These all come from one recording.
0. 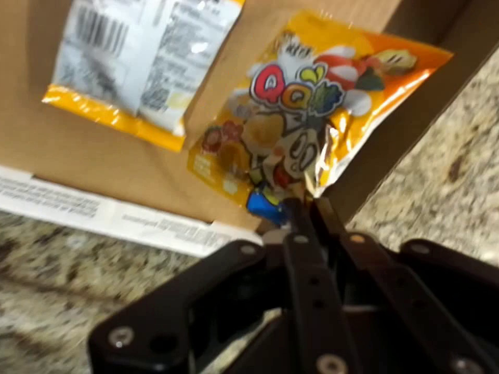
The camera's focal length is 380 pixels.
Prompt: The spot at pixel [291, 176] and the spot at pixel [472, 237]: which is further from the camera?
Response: The spot at pixel [472, 237]

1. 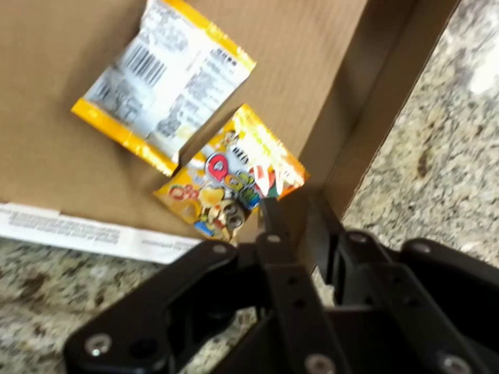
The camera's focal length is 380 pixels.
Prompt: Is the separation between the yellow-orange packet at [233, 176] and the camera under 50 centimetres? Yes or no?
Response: Yes

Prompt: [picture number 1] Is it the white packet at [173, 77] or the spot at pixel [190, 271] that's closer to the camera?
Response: The spot at pixel [190, 271]

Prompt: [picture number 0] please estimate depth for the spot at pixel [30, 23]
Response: 21.8 centimetres

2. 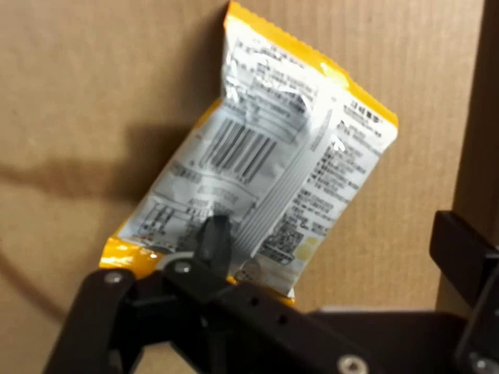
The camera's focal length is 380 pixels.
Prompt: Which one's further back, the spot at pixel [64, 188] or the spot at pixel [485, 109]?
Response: The spot at pixel [485, 109]

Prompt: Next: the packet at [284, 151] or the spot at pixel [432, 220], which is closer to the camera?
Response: The packet at [284, 151]

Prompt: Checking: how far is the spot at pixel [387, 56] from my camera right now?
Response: 16.6 centimetres

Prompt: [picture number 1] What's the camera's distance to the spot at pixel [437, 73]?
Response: 32.3 centimetres

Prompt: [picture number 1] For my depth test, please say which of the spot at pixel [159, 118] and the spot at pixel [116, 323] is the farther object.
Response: The spot at pixel [159, 118]

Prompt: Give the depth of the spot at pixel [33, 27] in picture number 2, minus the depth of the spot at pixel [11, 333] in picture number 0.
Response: -12.9 centimetres

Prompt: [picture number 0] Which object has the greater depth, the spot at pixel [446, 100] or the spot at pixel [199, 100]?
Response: The spot at pixel [199, 100]

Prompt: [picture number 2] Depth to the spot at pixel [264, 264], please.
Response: 16.1 centimetres

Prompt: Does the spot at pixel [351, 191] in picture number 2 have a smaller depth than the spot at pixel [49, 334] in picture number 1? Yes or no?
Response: Yes

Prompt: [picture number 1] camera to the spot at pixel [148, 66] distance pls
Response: 26.5 centimetres

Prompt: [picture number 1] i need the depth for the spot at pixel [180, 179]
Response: 32.8 centimetres

